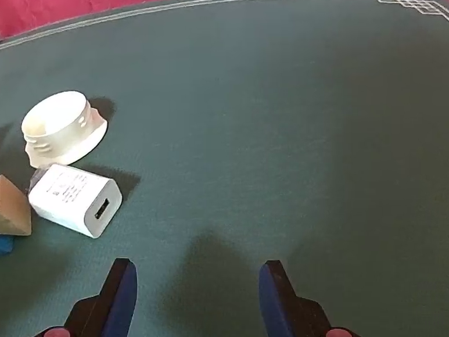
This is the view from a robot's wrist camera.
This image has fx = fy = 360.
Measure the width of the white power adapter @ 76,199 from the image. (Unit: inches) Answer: about 1.2 in
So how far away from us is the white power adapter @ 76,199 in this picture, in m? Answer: about 0.174 m
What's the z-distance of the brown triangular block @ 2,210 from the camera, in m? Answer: about 0.174 m
